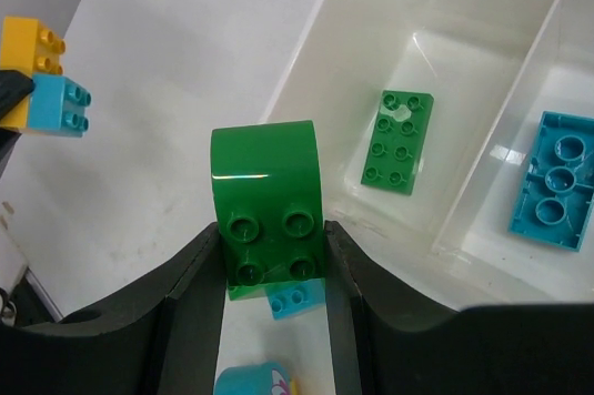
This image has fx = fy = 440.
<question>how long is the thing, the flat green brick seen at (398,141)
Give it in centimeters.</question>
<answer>6.3 cm, roughly.</answer>
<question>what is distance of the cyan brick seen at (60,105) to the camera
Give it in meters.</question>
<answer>Approximately 0.246 m.</answer>
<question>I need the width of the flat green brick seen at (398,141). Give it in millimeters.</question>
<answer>My estimate is 32 mm.</answer>
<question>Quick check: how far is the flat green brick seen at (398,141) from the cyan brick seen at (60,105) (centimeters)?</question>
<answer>I'd say 19.9 cm.</answer>
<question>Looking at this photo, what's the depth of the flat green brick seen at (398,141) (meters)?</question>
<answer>Around 0.272 m.</answer>
